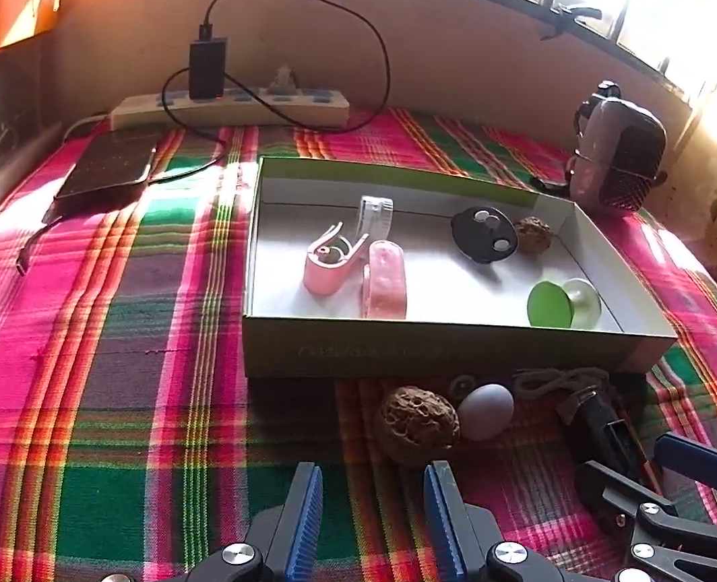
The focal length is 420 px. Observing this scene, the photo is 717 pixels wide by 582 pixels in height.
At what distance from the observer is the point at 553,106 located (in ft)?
1.828

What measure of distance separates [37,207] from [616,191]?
0.525 m

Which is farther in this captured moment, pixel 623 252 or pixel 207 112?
pixel 207 112

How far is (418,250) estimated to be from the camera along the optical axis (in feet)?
0.841

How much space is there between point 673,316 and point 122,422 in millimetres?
389

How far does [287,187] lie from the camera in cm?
26.4

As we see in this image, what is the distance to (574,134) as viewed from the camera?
23.29 inches

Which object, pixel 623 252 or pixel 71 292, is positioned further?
pixel 623 252

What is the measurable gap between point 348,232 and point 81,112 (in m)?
0.456

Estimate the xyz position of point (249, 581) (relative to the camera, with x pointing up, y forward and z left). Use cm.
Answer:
(-5.5, 6.4, 2.2)

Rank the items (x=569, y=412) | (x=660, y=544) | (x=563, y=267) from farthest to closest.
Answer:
(x=563, y=267)
(x=569, y=412)
(x=660, y=544)

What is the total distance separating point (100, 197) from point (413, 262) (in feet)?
0.722

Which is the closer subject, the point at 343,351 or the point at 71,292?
the point at 343,351

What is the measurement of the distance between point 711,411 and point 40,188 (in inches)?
21.43

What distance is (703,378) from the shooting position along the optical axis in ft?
0.745

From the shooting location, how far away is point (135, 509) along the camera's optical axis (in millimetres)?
116

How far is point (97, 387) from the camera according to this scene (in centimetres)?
14.9

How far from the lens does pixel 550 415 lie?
177 millimetres

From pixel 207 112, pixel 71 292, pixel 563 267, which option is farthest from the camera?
pixel 207 112

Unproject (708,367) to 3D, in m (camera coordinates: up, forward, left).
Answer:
(-0.045, 0.239, -0.277)

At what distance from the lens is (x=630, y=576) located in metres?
0.054

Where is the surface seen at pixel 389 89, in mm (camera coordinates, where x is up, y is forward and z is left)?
(279, 521, -40)

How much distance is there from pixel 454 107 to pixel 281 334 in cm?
51.7
